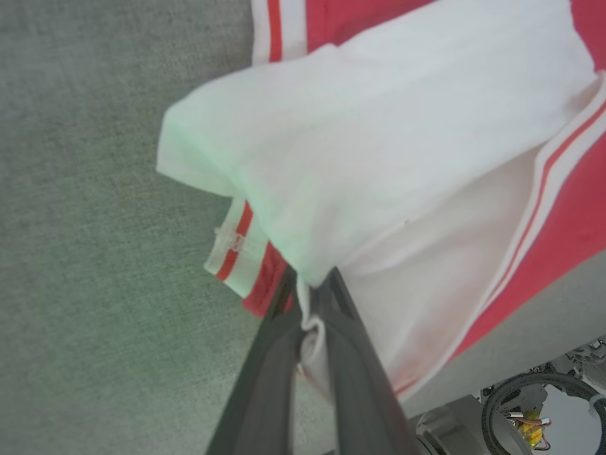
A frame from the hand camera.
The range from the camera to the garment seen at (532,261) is 12cm.
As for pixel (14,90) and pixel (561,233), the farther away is pixel (561,233).
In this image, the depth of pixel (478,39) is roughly 9cm.
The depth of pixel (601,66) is 10cm.
